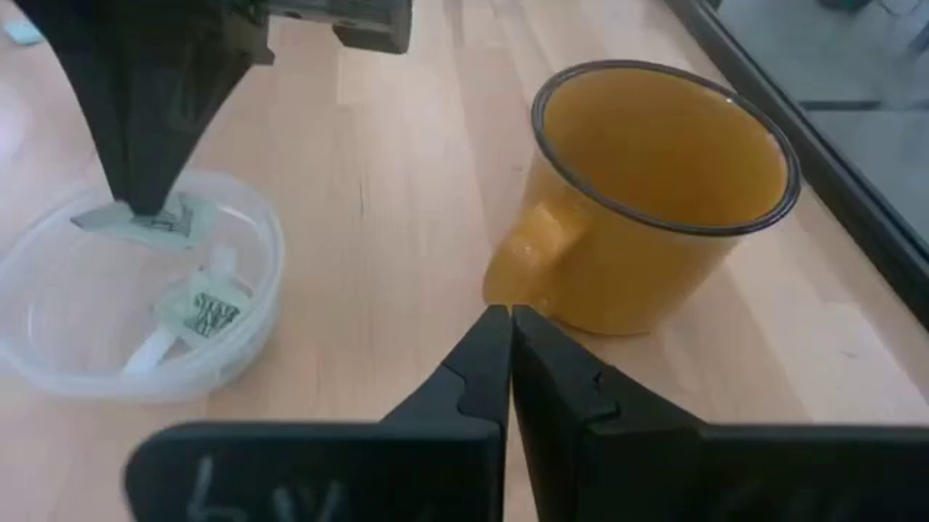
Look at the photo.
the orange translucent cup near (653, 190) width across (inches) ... 3.3
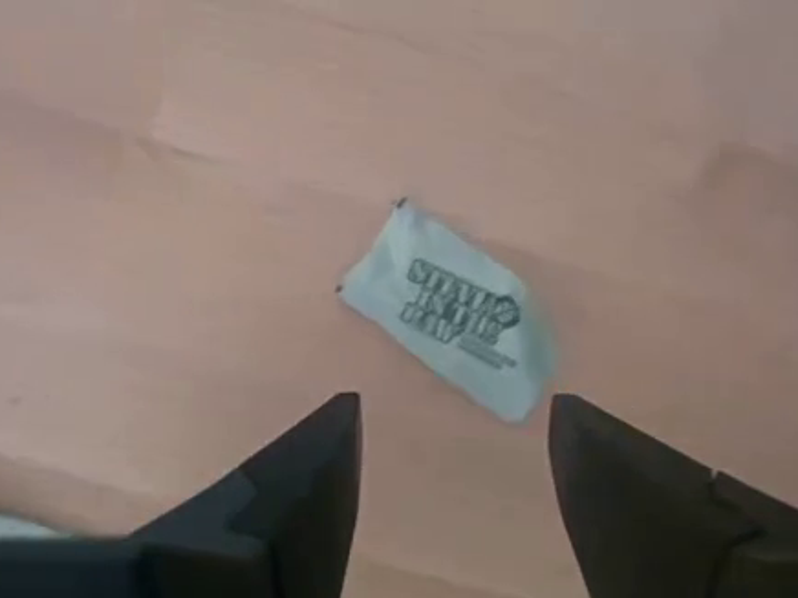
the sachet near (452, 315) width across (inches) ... 1.3
